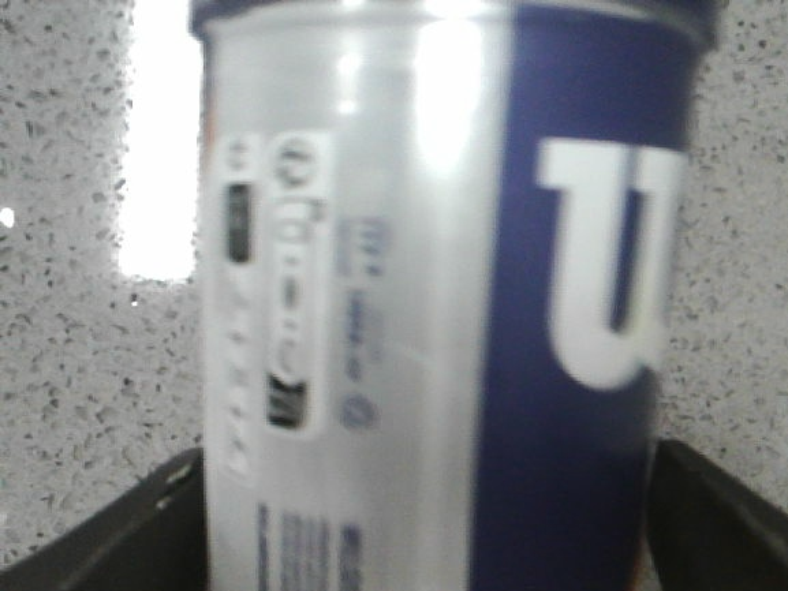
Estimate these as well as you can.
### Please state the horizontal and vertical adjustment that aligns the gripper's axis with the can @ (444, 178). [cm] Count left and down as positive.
0.1, -5.8

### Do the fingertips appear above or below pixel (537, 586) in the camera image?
above

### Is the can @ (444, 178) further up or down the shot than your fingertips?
up

